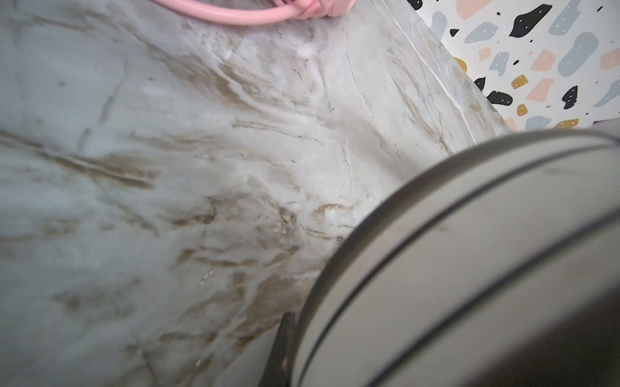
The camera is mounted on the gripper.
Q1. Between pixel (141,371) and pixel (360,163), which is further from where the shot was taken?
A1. Pixel (360,163).

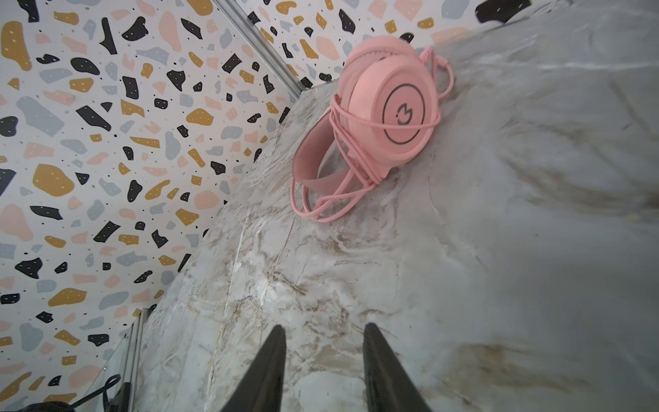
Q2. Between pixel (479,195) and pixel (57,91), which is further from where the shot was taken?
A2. Pixel (57,91).

